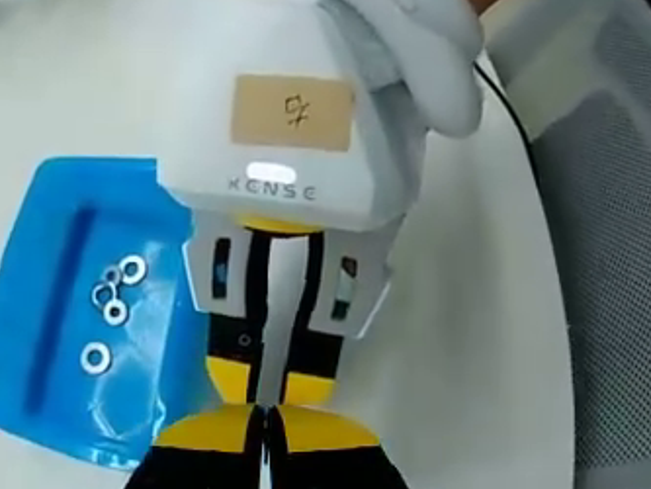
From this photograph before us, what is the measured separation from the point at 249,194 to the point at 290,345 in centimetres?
10.5

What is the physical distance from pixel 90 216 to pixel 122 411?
138 mm

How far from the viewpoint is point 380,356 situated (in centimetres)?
23.4

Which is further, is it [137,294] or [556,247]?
[556,247]

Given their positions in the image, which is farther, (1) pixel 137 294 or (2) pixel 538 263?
(2) pixel 538 263

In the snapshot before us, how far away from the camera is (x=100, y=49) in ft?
1.138

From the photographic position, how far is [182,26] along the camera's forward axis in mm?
366

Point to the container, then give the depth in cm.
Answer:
[28, 355], 20.0 cm

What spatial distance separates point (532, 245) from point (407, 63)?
0.789 feet

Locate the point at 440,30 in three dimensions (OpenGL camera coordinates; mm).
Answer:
(24, 41, -72)

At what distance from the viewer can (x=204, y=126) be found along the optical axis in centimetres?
8.3

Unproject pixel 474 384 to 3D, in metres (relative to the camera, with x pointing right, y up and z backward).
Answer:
(0.091, -0.084, -0.229)

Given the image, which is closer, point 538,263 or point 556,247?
point 538,263

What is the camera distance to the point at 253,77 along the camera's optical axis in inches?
3.20

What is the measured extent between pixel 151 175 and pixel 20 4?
49.0cm

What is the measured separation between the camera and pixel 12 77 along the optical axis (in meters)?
0.328

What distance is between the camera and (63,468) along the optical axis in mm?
182

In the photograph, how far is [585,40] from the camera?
28.6 centimetres
